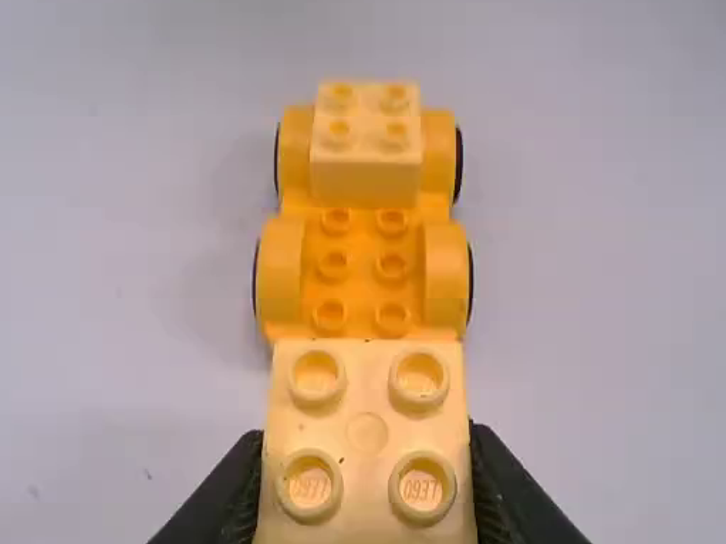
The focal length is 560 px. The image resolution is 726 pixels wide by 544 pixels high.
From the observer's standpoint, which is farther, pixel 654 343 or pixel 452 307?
pixel 654 343

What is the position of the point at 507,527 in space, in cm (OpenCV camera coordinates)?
(1.7, 3.0, 6.6)

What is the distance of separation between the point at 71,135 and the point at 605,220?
0.203 meters

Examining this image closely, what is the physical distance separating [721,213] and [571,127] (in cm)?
6.3

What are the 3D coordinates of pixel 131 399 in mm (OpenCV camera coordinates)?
(-65, 36, 155)

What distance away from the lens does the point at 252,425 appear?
0.499ft

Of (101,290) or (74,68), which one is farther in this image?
(74,68)

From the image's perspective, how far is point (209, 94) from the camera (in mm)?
228

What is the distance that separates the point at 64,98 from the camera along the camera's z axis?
22.5 cm

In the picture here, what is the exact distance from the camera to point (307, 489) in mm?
82

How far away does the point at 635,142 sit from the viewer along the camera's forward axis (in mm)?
218

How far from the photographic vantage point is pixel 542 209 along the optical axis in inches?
7.76

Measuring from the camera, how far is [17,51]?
243 mm

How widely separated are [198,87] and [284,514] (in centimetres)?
19.7

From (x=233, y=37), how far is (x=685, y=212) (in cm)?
20.2

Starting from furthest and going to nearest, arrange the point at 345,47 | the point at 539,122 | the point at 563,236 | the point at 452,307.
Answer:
the point at 345,47
the point at 539,122
the point at 563,236
the point at 452,307

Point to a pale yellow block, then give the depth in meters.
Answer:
(367, 537), 0.079 meters

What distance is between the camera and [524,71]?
24.1 centimetres
